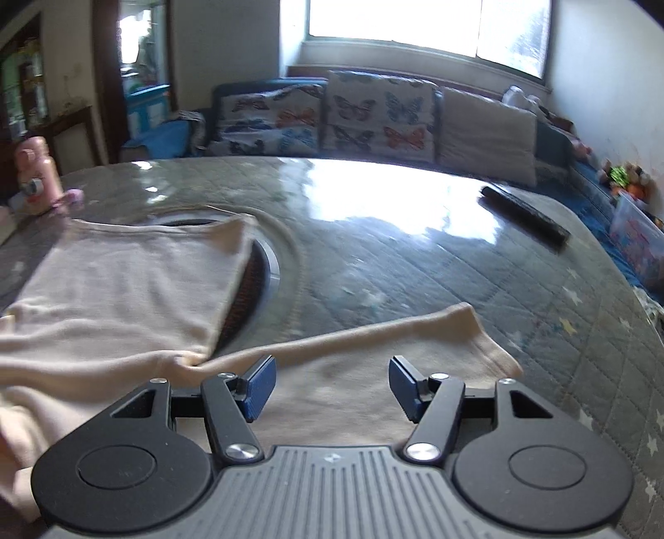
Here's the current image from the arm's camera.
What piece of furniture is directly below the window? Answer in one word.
Sofa
How far off is the cream garment near <125, 286> from whoever took this picture?
258 mm
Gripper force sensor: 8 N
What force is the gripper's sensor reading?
The gripper force sensor reads 8 N.
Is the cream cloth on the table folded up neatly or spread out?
Loosely spread out
How far off is point <110, 300> from whoever took this picture?
243 mm
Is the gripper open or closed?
The gripper is open, with its two fingers apart.
